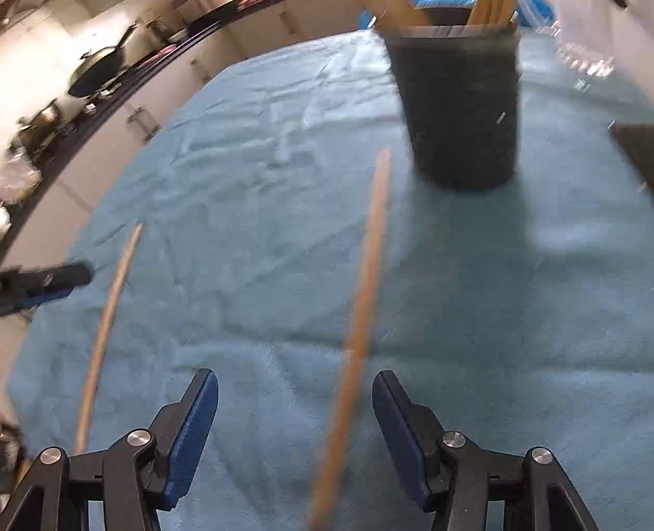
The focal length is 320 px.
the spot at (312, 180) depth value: 23 cm
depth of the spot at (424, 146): 17 cm
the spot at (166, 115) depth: 106 cm
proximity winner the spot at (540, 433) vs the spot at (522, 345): the spot at (540, 433)
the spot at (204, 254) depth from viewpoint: 22 cm
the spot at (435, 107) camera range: 14 cm
